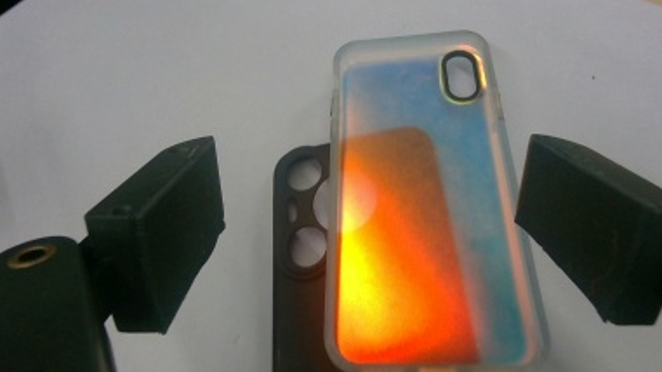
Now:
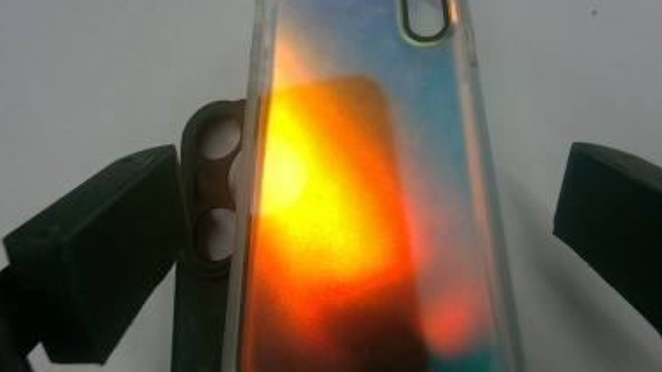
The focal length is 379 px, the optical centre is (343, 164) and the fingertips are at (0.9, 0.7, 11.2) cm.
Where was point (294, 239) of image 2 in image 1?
[370, 249]
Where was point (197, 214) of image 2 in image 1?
[289, 232]
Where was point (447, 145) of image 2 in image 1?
[482, 178]
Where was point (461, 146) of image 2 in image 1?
[493, 180]
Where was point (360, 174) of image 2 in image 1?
[416, 201]
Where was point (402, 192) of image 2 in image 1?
[449, 214]
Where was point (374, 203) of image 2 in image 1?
[428, 222]
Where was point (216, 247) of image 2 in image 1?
[303, 257]
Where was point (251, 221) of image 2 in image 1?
[336, 236]
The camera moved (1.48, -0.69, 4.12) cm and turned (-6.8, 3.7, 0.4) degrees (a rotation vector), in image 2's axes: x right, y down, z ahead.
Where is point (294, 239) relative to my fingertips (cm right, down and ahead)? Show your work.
In image 1: (370, 249)
Lens distortion: small
With the camera's turn undone = (370, 249) rotated by (6.8, -3.7, -0.4) degrees = (346, 203)
Disparity in x = 346 - 294 = 52 px
Pixels from centre = 346 - 343 = 3 px
Depth = (focal length · move right - pixels from centre · move ahead) / disparity = (379 · 1.48 - 3 · 4.12) / 52 = (560.92 - 12.36) / 52 = 548.56 / 52 = 10.5 cm
Right of the camera = (x - centre x) · depth / focal length = (294 - 343) · 10.5 / 379 = -1.4 cm
Down from the camera = (y - centre y) · depth / focal length = (239 - 164) · 10.5 / 379 = 2.1 cm
Offset = (right, down, depth) - fingertips = (-1.4, 2.1, 10.5) - (0.9, 0.7, 11.2) = (-2.3, 1.4, -0.7) cm
Between the fingers? maybe
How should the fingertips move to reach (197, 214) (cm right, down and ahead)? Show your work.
In image 1: (289, 232)
Lens distortion: small
With the camera's turn undone = (289, 232) rotated by (6.8, -3.7, -0.4) degrees = (265, 187)
Disparity in x = 265 - 197 = 68 px
Pixels from centre = 265 - 343 = -78 px
Depth = (focal length · move right - pixels from centre · move ahead) / disparity = (379 · 1.48 - (-78) · 4.12) / 68 = (560.92 - (-321.36)) / 68 = 882.28 / 68 = 13.0 cm
Right of the camera = (x - centre x) · depth / focal length = (197 - 343) · 13.0 / 379 = -5.0 cm
Down from the camera = (y - centre y) · depth / focal length = (214 - 164) · 13.0 / 379 = 1.7 cm
Offset = (right, down, depth) - fingertips = (-5.0, 1.7, 13.0) - (0.9, 0.7, 11.2) = (-5.9, 1.0, 1.8) cm
Between the fingers? no
